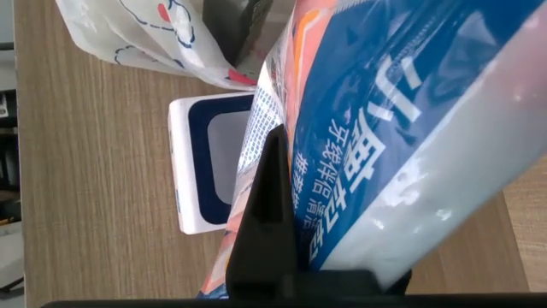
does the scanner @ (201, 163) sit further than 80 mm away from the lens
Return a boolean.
true

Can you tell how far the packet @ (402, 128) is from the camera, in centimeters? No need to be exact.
5 cm, roughly.

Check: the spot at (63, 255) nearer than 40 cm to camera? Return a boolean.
true

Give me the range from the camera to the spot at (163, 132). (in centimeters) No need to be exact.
24 cm.

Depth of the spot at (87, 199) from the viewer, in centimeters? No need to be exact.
21 cm from the camera.

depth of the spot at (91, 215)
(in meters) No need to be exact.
It's about 0.21 m away.

